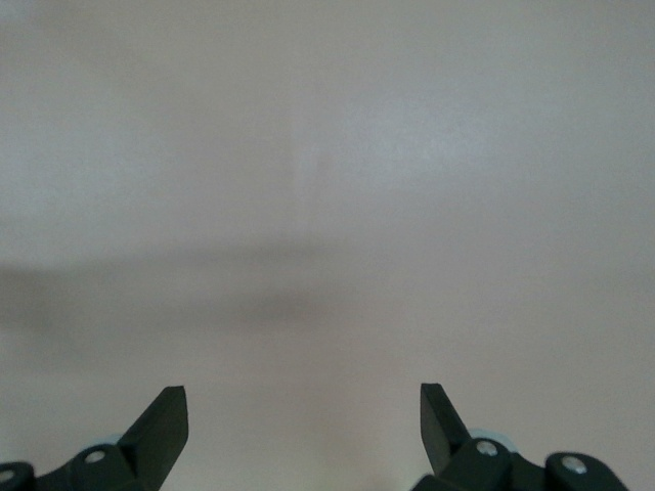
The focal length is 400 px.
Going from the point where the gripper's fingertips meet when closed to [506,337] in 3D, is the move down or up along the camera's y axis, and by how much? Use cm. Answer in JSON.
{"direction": "down", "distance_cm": 8.2}

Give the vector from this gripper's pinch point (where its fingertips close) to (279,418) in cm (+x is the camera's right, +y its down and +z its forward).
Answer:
(-7.4, 23.2, 50.5)

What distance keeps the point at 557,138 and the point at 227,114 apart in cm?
48.7

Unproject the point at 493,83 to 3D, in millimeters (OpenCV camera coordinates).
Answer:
(235, -235, 565)

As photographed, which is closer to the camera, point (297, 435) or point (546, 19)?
point (546, 19)

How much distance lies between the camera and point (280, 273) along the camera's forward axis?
2.065 feet

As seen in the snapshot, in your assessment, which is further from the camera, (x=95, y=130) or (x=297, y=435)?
(x=297, y=435)

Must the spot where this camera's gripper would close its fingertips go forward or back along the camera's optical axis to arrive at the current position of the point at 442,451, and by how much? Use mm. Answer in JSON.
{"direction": "back", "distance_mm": 44}

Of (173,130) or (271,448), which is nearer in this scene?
(173,130)

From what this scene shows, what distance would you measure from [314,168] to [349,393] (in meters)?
0.37

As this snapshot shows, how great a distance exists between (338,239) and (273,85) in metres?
0.25

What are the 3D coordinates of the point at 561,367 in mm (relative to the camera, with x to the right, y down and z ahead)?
(368, 192, 625)

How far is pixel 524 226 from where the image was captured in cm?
59.4

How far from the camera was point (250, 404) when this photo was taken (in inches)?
26.30

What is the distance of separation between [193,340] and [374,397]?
31.3 centimetres

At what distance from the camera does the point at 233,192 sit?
61.3cm

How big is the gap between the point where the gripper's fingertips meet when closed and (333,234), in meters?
0.46

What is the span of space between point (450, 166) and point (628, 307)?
0.35 metres

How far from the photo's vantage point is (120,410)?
685 mm

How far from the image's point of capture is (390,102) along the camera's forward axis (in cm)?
57.8

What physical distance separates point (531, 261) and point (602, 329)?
0.520 feet

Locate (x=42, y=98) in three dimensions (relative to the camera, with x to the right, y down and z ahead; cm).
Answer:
(-44.6, -23.0, 60.8)

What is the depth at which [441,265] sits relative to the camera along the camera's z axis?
611mm

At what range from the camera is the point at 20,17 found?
59.2 cm

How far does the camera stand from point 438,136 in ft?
1.91
